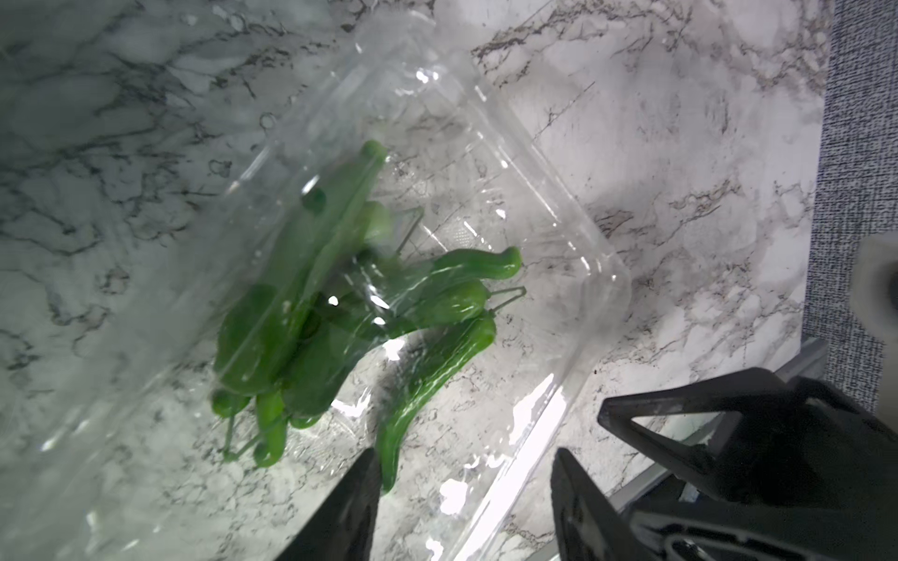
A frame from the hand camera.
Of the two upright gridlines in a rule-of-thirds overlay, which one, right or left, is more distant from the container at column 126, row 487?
Right

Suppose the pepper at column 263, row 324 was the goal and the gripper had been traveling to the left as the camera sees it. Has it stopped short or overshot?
Stopped short

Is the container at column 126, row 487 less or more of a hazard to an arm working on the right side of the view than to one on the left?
Less

